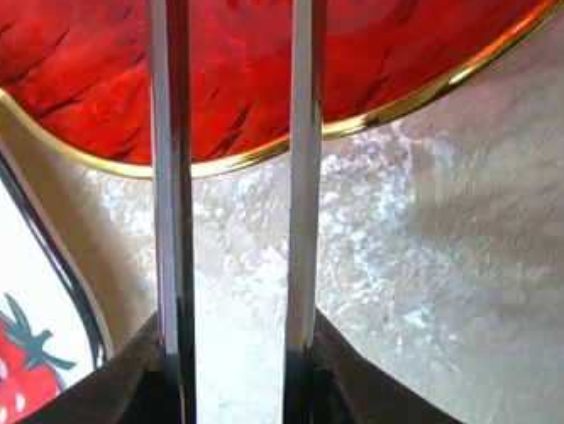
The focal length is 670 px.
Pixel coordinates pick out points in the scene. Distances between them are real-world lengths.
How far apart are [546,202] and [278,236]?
70 mm

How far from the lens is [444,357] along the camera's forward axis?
171 mm

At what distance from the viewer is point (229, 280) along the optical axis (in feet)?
0.65

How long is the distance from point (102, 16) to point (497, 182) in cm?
11.0

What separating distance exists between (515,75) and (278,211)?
2.73 inches

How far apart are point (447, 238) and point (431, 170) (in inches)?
0.66

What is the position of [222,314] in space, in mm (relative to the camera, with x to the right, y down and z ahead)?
(-18, 32, 203)

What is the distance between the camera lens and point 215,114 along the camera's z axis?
149 millimetres

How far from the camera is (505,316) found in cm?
16.0

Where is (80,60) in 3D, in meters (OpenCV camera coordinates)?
(-0.053, -0.040, 0.174)

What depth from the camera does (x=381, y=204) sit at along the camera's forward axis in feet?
0.55

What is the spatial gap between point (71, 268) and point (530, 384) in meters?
0.14

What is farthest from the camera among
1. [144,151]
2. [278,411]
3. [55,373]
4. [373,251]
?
[55,373]

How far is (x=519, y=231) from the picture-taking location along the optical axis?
153mm

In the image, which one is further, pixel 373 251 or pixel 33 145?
pixel 33 145

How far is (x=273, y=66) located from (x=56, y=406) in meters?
0.10

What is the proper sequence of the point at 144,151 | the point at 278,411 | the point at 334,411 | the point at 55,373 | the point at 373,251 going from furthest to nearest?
the point at 55,373 → the point at 278,411 → the point at 373,251 → the point at 144,151 → the point at 334,411

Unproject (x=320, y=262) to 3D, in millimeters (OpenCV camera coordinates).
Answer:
(10, 14, 181)

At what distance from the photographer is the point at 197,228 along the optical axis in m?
0.20

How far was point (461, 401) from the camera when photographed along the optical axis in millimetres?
172

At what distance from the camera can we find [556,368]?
0.16m

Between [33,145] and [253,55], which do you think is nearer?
[253,55]

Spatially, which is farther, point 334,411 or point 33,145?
point 33,145
